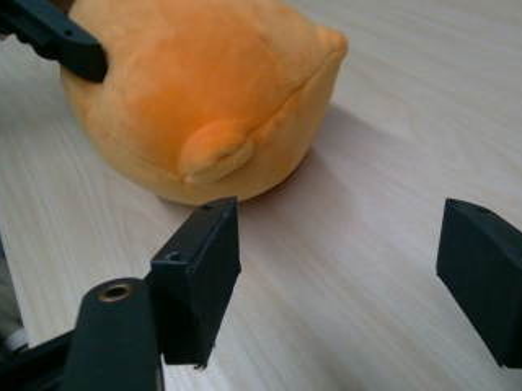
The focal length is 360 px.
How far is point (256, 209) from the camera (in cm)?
20.3
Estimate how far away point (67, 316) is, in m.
0.174
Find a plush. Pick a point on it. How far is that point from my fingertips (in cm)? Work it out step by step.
Where the fingertips would meet: pixel (332, 216), depth ≈ 11.2 cm
Plush: pixel (199, 116), depth ≈ 14.9 cm
Forward = object depth - fingertip depth = 14.9 - 11.2 = 3.7 cm
Right of the fingertips ≈ -5.3 cm
Down from the fingertips ≈ -4.0 cm
Straight-line distance = sqrt(forward^2 + right^2 + down^2) = sqrt(3.7^2 + (-5.3)^2 + (-4.0)^2) = 7.6 cm
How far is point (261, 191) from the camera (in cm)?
17.8
